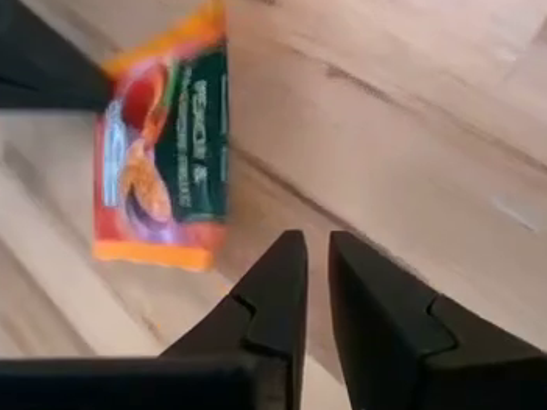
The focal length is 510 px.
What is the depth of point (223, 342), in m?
0.061
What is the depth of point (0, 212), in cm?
24.3
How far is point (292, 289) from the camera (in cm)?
7.6
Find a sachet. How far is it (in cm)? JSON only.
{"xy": [162, 155], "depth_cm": 14.4}
